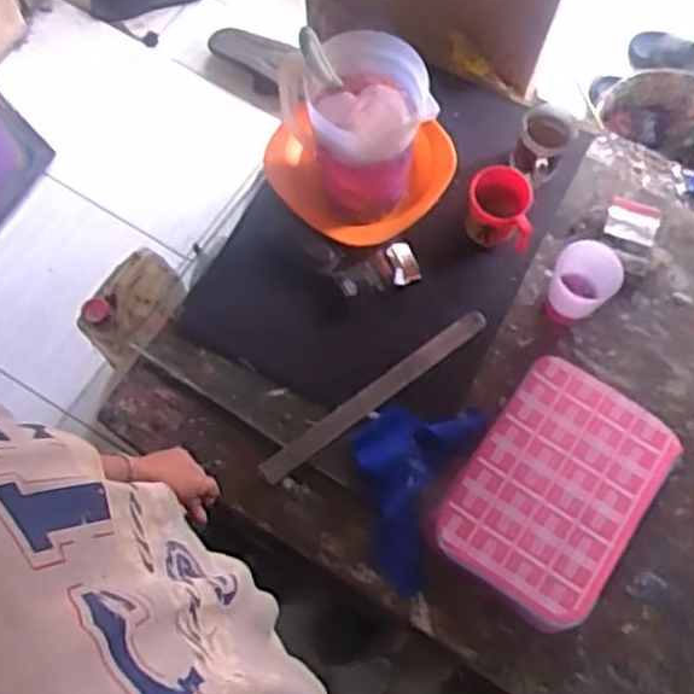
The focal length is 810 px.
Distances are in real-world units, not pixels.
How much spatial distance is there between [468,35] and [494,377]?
50.9 centimetres

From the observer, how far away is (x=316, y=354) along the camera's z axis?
39.88 inches

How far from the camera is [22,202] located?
1903mm

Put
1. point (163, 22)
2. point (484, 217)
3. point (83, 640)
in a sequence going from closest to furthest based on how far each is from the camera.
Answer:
point (83, 640) → point (484, 217) → point (163, 22)

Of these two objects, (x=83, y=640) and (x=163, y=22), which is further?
(x=163, y=22)

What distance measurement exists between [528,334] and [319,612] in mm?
642

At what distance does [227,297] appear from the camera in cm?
106.1

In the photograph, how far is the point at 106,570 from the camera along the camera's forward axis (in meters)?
0.333

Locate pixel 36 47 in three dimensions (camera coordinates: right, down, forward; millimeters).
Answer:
(-844, -814, 2213)

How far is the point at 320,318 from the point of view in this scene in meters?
1.030

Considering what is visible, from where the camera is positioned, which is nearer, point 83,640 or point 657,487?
point 83,640

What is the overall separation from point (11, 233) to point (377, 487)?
1304 mm

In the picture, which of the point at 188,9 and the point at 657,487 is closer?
the point at 657,487

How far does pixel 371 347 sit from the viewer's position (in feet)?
3.300

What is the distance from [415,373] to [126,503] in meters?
0.655

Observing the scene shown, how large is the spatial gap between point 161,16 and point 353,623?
65.71 inches

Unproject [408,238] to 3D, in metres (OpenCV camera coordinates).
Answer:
(0.081, -0.143, 1.056)

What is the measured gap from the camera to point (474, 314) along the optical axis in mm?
1030

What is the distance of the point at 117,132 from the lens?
2.263 metres

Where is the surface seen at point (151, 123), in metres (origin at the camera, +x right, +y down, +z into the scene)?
(-0.535, -0.611, 2.217)

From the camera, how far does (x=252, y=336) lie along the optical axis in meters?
1.040

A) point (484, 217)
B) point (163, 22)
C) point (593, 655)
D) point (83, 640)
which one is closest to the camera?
point (83, 640)

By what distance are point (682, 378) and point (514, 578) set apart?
0.341m
